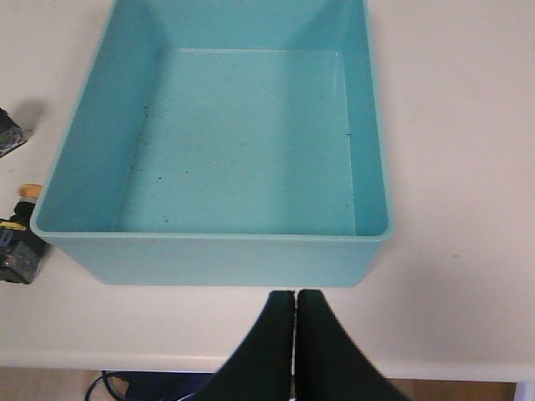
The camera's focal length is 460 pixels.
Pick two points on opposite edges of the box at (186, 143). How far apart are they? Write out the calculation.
Real size ≈ 23.3 cm
Endpoints: (63, 143), (380, 143)
Apparent size = 380 - 63 = 317 px
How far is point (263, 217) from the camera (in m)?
0.413
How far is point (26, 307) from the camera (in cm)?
37.4
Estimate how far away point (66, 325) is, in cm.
36.7
